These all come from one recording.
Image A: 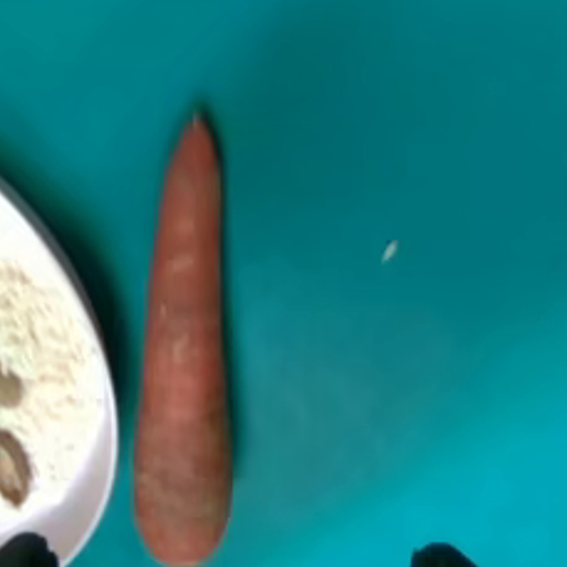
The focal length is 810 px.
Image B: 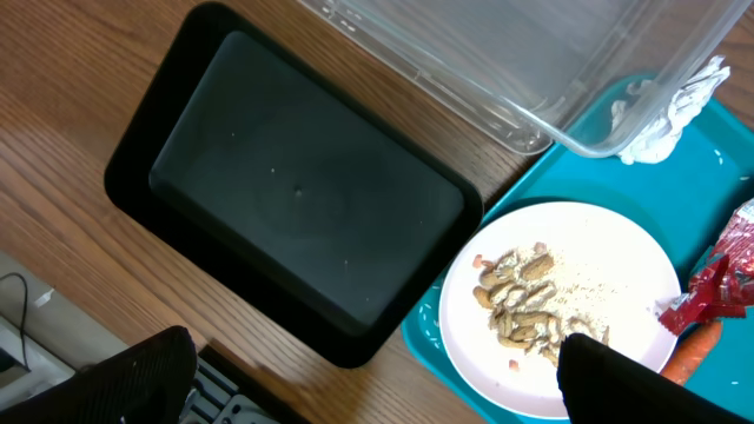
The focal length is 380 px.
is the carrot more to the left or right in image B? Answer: Right.
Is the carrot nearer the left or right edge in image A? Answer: Left.
